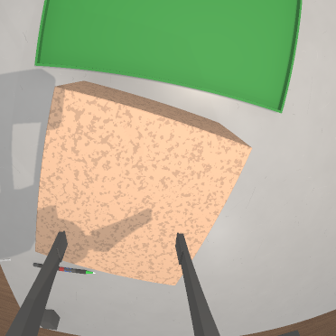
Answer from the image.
**From the wrist cam's point of view, where is the block near 50,320 relative to the gripper's aim, horizontally and vertically?
A) right 18.4 centimetres, down 37.3 centimetres B) left 18.4 centimetres, up 37.3 centimetres C) right 18.4 centimetres, up 37.3 centimetres D) left 18.4 centimetres, down 37.3 centimetres**
D

**How far sideways must you move the gripper to be aligned with the pen near 67,269?
A) left 11.1 centimetres B) right 11.1 centimetres**
A

**How far ahead along the tool axis is the block near 50,320 from the TCP?
A) 29.4 centimetres B) 19.3 centimetres C) 12.6 centimetres**
C

**find the forward offset of the pen near 67,269 from the fingertips along the approach axis
A) 14.6 centimetres B) 23.6 centimetres**
A

